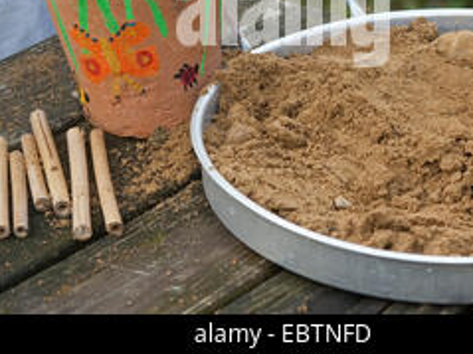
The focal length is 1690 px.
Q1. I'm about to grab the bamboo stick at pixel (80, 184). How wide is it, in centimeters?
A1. approx. 1.2 cm

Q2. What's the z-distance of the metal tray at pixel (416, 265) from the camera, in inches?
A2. approx. 44.7 in

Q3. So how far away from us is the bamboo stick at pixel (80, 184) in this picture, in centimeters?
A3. approx. 128.7 cm

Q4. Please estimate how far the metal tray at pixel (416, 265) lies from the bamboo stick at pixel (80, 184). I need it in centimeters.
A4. approx. 29.1 cm

